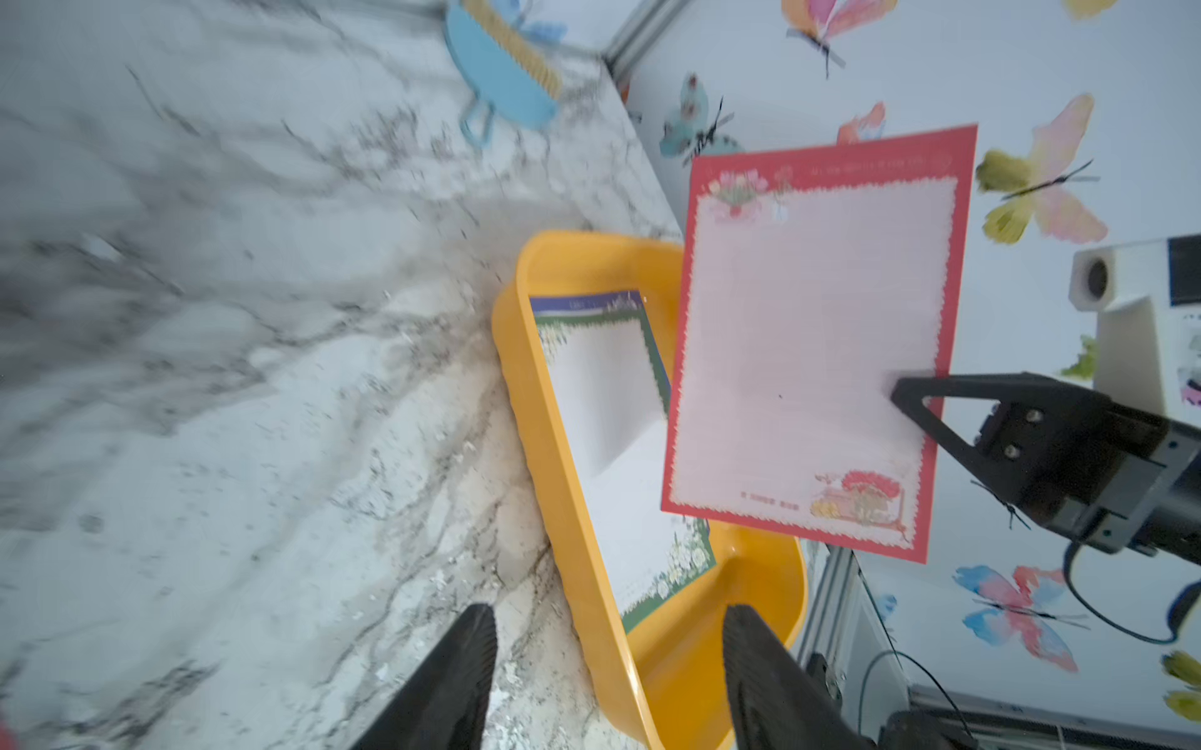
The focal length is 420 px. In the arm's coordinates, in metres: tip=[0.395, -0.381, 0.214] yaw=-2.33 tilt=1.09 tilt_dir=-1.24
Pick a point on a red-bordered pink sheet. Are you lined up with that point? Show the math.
Red-bordered pink sheet: pixel (812, 338)
Where the gripper would land if it went straight down: (364, 603)
Offset right in the picture: about 0.175 m
Offset up in the picture: about 0.140 m
Picture right, in the arm's axes = (cos(yaw), sin(yaw)) = (cos(-2.33), sin(-2.33)) = (-0.688, -0.725)
Picture up, in the arm's axes = (-sin(yaw), cos(yaw)) = (0.725, -0.688)
Move = offset right * picture right + offset up * picture up = 0.175 * (-0.688, -0.725) + 0.140 * (0.725, -0.688) = (-0.019, -0.223) m
New position = tip + move = (0.395, -0.381) + (-0.019, -0.223) = (0.376, -0.604) m
Length of the move = sqrt((-0.019)^2 + (-0.223)^2) = 0.224 m
Lined up (within 0.02 m)? 0.224 >= 0.02, so no
